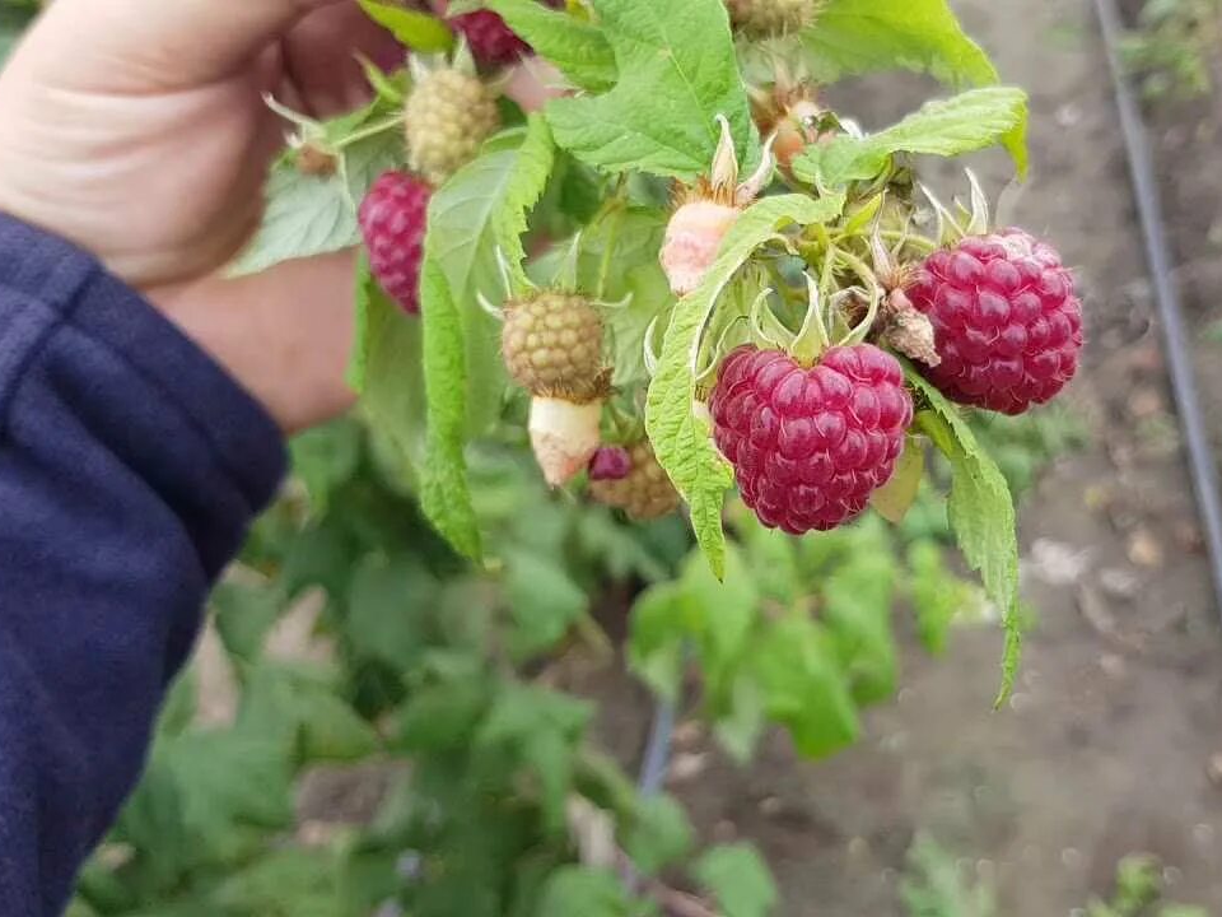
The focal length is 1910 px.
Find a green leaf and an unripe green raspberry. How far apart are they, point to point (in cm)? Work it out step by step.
Green leaf: pixel (463, 320), depth ~ 23.9 cm
Unripe green raspberry: pixel (447, 122), depth ~ 24.4 cm
Offset in the image plane ~ 2.6 cm
Depth offset = 24.4 - 23.9 = 0.5 cm
Distance = sqrt(offset in the image plane**2 + depth offset**2) = sqrt(2.6**2 + 0.5**2) = 2.6 cm
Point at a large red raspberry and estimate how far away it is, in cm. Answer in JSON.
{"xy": [811, 431], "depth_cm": 20.4}
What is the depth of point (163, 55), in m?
0.328
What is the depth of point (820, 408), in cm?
20.5
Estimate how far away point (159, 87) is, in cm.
33.7
